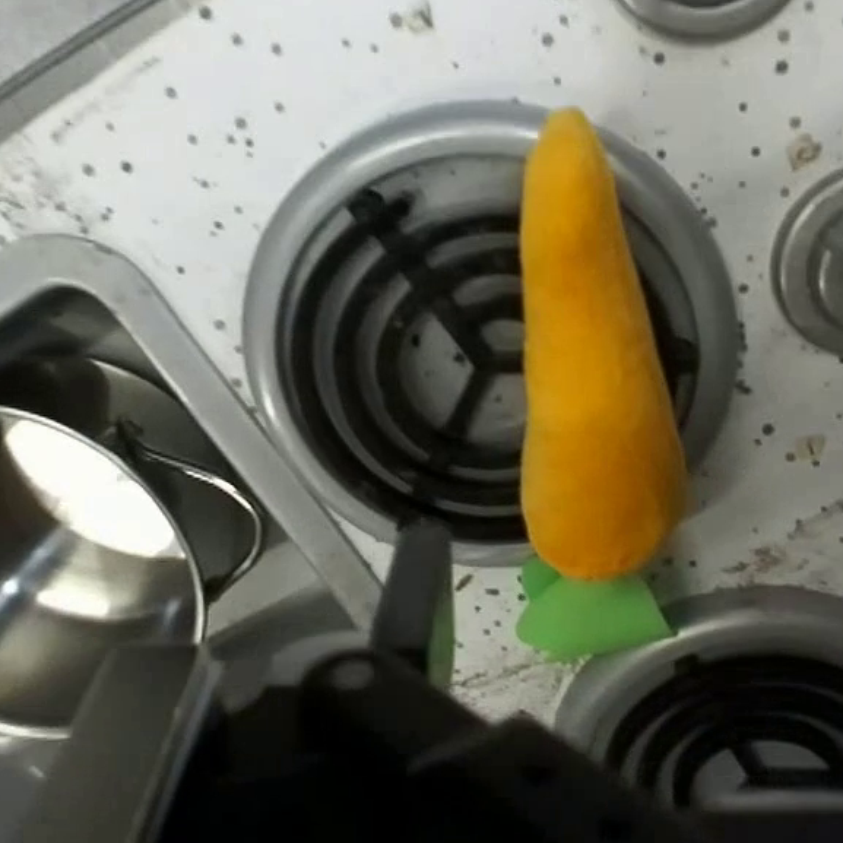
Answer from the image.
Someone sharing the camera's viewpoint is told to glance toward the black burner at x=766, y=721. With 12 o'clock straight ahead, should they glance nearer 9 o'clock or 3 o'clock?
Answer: 3 o'clock
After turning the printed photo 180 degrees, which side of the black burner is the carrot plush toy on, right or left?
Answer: Right
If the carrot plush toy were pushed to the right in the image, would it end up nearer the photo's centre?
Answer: No
